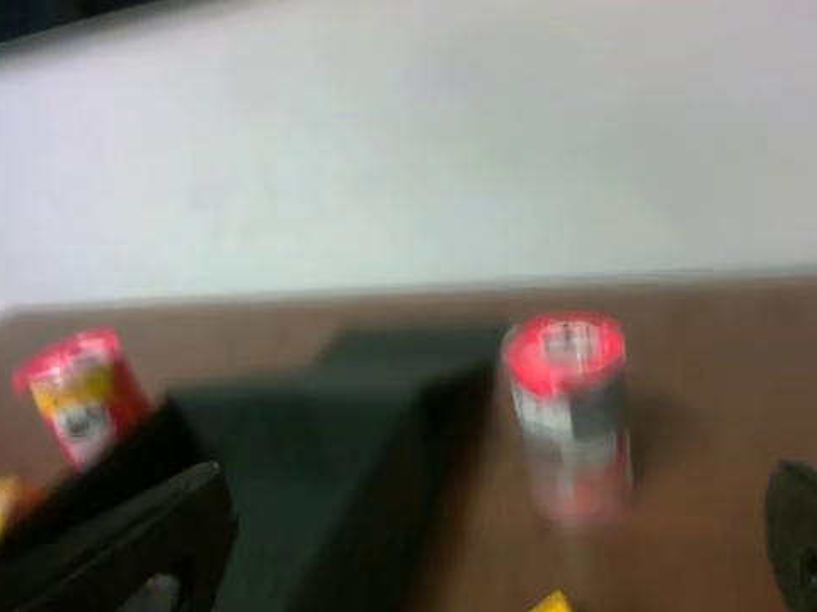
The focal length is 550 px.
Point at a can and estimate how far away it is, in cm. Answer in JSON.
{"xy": [565, 347], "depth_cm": 31.9}
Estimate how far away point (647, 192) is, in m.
0.583
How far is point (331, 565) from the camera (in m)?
0.242
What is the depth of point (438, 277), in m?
0.697
